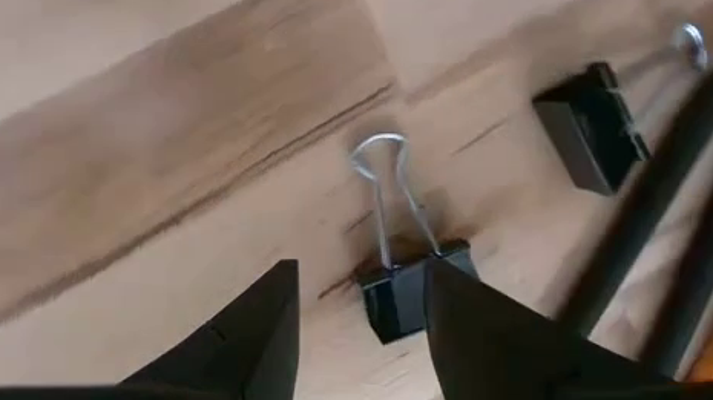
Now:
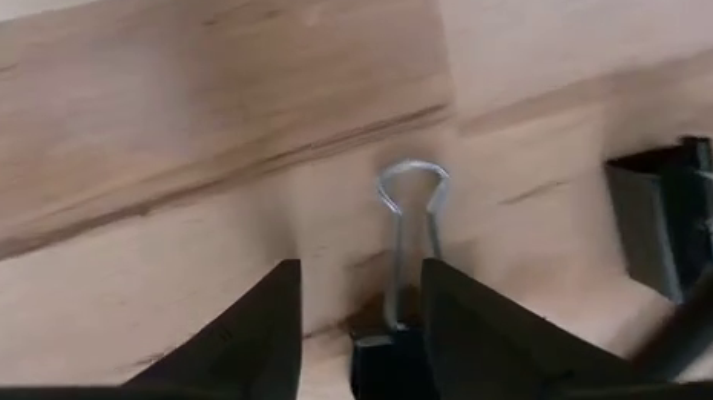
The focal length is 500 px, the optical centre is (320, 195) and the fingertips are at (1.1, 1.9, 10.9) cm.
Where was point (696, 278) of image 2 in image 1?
[627, 174]
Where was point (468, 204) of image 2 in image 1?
[429, 159]
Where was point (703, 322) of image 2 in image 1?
[645, 210]
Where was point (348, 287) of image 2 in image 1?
[348, 247]
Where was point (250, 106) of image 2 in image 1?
[242, 121]
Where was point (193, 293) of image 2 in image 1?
[228, 277]
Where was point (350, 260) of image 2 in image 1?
[345, 225]
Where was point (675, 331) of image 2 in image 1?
[625, 220]
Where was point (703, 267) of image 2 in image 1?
[631, 165]
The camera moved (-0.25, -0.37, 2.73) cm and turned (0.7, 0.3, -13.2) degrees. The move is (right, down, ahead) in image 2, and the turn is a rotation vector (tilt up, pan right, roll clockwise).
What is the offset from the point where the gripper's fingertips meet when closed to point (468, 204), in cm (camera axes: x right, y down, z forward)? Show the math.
In image 1: (429, 159)
Lens distortion: small
Without the rotation = (429, 159) rotated by (-0.7, -0.3, 13.2) degrees = (431, 191)
Parallax in x = 431 - 468 = -37 px
Pixels from centre = 431 - 320 = 111 px
Depth = (focal length * move right - pixels from centre * move ahead) / parallax = (500 * (-0.25) - 111 * 2.73) / (-37) = (-125 - 303.03) / (-37) = -428.03 / (-37) = 11.6 cm
Right of the camera = (x - centre x) * depth / focal length = (468 - 320) * 11.6 / 500 = 3.4 cm
Down from the camera = (y - centre y) * depth / focal length = (204 - 195) * 11.6 / 500 = 0.2 cm
Offset = (right, down, depth) - fingertips = (3.4, 0.2, 11.6) - (1.1, 1.9, 10.9) = (2.3, -1.7, 0.7) cm
Is that point where the fingertips would close? maybe
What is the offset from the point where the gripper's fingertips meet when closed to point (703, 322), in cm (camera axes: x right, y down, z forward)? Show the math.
In image 1: (645, 210)
Lens distortion: small
Without the rotation = (645, 210) rotated by (-0.7, -0.3, 13.2) degrees = (629, 289)
Parallax in x = 629 - 703 = -74 px
Pixels from centre = 629 - 320 = 309 px
Depth = (focal length * move right - pixels from centre * move ahead) / parallax = (500 * (-0.25) - 309 * 2.73) / (-74) = (-125 - 843.57) / (-74) = -968.57 / (-74) = 13.1 cm
Right of the camera: about 10.2 cm
Down from the camera: about 3.4 cm
Offset = (right, down, depth) - fingertips = (10.2, 3.4, 13.1) - (1.1, 1.9, 10.9) = (9.1, 1.5, 2.2) cm
Is that point where the fingertips would close? no
